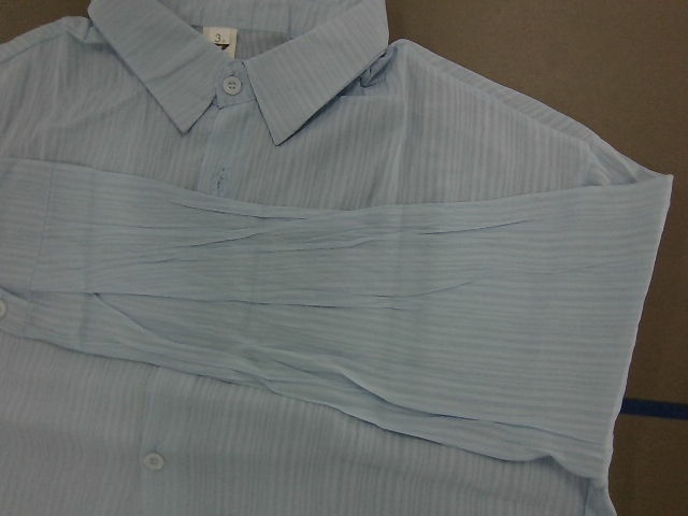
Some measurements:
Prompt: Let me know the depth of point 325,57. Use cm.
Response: Approx. 34.0 centimeters

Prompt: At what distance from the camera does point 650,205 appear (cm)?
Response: Approx. 30.9 centimeters

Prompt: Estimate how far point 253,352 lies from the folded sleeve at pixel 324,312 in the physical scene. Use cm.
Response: Approx. 5.3 centimeters

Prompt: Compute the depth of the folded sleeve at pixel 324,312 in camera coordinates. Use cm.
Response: Approx. 32.3 centimeters

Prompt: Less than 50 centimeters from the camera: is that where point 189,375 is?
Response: Yes

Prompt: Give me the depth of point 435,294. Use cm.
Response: Approx. 32.0 centimeters

